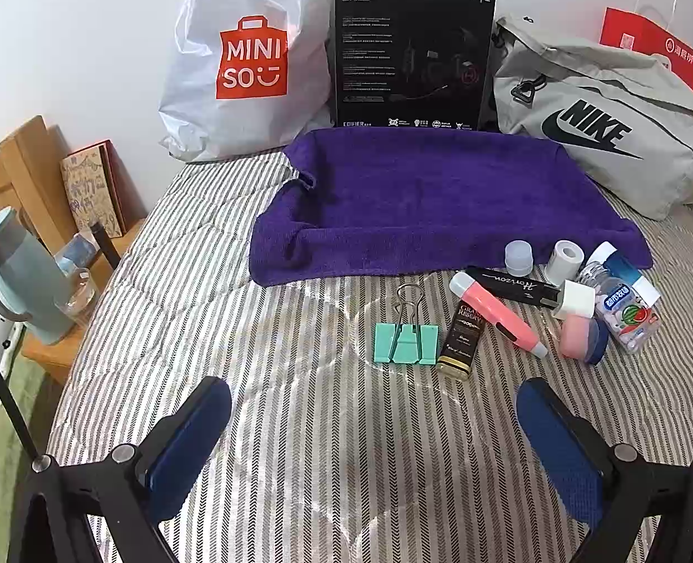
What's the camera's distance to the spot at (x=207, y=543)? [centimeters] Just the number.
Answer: 14.1
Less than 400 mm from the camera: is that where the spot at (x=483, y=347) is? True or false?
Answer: true
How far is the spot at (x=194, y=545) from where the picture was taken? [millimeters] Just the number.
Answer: 139
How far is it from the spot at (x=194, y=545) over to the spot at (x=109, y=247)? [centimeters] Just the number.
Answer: 58.1
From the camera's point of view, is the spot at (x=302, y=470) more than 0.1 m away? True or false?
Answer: true
